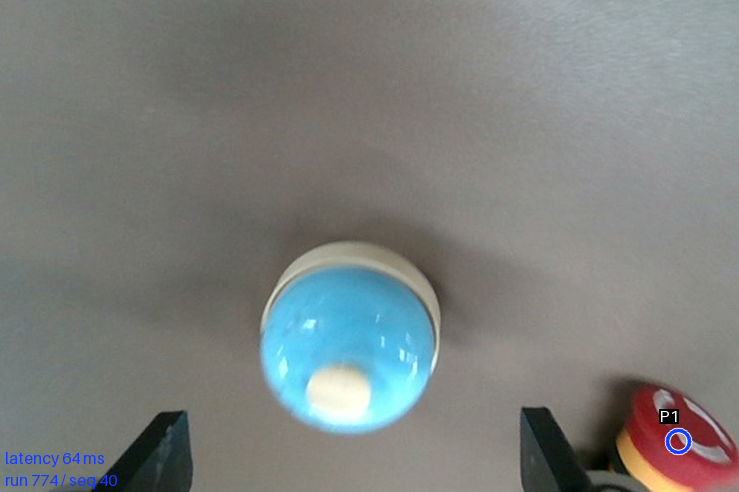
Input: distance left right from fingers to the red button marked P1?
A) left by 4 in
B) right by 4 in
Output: B
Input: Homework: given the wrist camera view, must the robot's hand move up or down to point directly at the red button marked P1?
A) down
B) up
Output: A
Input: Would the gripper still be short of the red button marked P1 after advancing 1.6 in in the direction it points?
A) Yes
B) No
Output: B
